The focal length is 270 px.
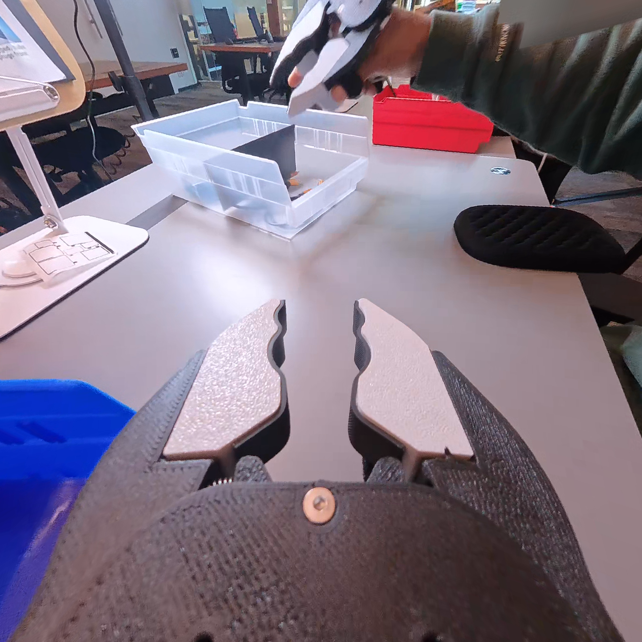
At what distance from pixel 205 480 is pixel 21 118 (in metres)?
0.412

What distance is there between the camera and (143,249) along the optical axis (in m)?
0.366

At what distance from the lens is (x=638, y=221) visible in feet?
5.757

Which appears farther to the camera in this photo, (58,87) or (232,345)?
(58,87)

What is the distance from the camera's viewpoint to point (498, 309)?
280mm

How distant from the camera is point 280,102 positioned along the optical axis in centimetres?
381.7

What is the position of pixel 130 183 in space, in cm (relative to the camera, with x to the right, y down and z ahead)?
(-36.0, -26.0, 51.1)

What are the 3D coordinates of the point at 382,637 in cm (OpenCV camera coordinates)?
(0.8, 4.3, 3.7)

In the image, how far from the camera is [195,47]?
486.1 centimetres

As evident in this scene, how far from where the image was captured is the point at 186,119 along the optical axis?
449 mm

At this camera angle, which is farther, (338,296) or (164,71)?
(164,71)

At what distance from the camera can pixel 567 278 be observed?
310 millimetres

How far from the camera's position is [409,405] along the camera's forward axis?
2.92 inches

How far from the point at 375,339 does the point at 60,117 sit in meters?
2.238

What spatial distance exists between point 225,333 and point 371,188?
466 millimetres

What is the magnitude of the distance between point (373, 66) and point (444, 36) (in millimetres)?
79

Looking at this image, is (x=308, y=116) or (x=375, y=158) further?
(x=375, y=158)

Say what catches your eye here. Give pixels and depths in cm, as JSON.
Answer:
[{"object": "blue bin", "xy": [52, 434], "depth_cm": 14.4}, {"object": "grey table", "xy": [399, 278], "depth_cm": 31.7}, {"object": "red bin", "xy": [430, 121], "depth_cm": 63.7}, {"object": "black chair armrest", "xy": [535, 239], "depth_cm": 32.5}]
